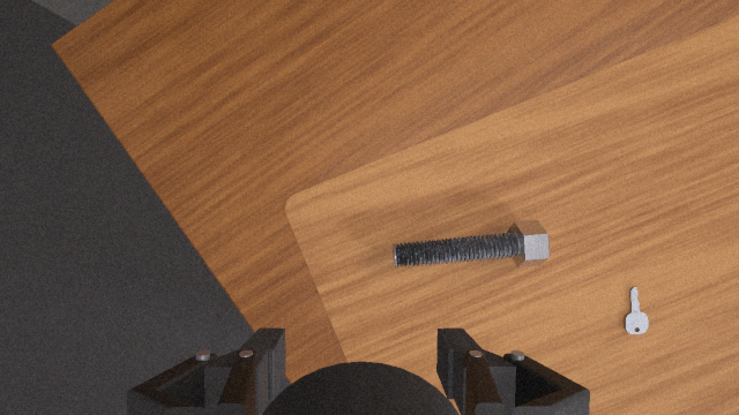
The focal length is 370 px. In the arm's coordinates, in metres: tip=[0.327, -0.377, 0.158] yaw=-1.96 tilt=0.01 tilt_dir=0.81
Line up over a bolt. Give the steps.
Bolt: at (515, 244)
Where the gripper would land: (364, 275)
Gap right in the image ≈ 0.113 m
Gap up in the image ≈ 0.030 m
Image right, in the arm's axes = (cos(yaw), sin(yaw)) = (cos(-1.96), sin(-1.96)) = (-0.379, -0.925)
Image up, in the arm's axes = (-sin(yaw), cos(yaw)) = (0.925, -0.379)
Move = gap right × image right + gap up × image up = 0.113 × (-0.379, -0.925) + 0.030 × (0.925, -0.379) = (-0.015, -0.116) m
Target = tip + move = (0.327, -0.377) + (-0.015, -0.116) = (0.312, -0.493) m
Distance to move = √((-0.015)² + (-0.116)²) = 0.117 m
Lined up already (within 0.02 m)? 0.117 ≥ 0.02, so no
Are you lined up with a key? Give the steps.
Key: at (635, 315)
Where the gripper would land: (364, 275)
Gap right in the image ≈ 0.221 m
Gap up in the image ≈ -0.030 m
Image right, in the arm's axes = (cos(yaw), sin(yaw)) = (cos(-1.96), sin(-1.96)) = (-0.379, -0.925)
Image up, in the arm's axes = (-sin(yaw), cos(yaw)) = (0.925, -0.379)
Move = gap right × image right + gap up × image up = 0.221 × (-0.379, -0.925) + (-0.030) × (0.925, -0.379) = (-0.112, -0.193) m
Target = tip + move = (0.327, -0.377) + (-0.112, -0.193) = (0.215, -0.570) m
Distance to move = √((-0.112)² + (-0.193)²) = 0.223 m
Lined up (within 0.02 m)? 0.223 ≥ 0.02, so no
